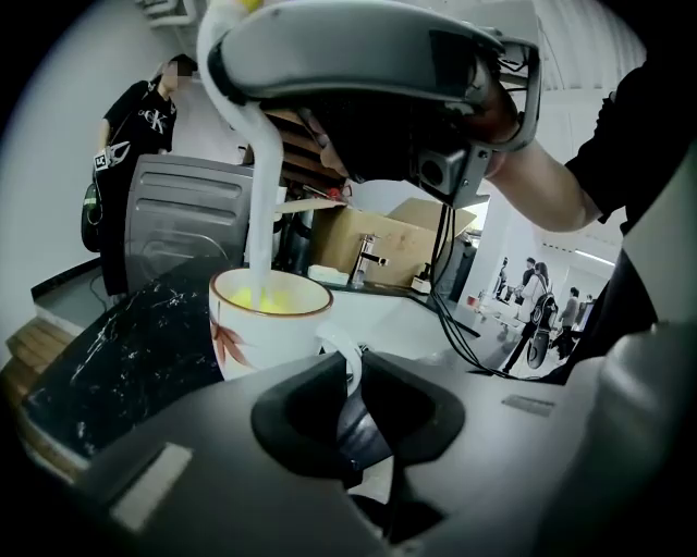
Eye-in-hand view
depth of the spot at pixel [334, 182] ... 230.8 centimeters.
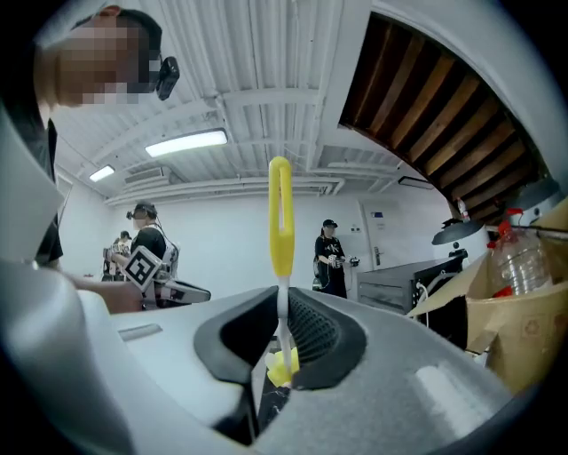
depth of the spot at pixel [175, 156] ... 174.8 centimeters.
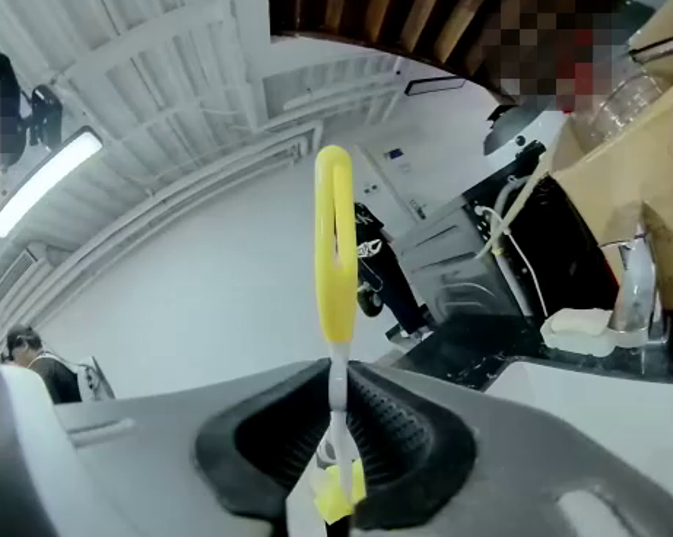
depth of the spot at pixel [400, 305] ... 103.0 centimeters.
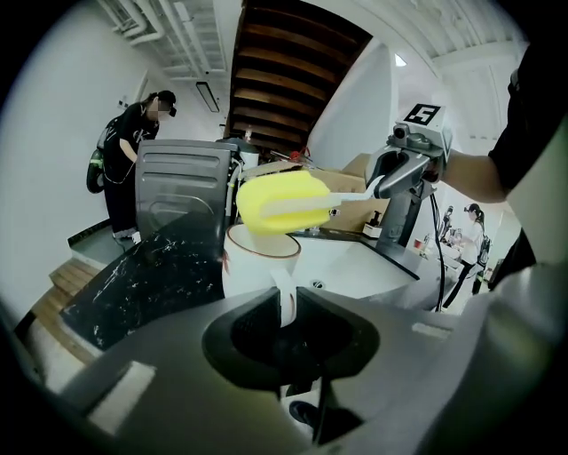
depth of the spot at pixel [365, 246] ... 50.7 centimeters.
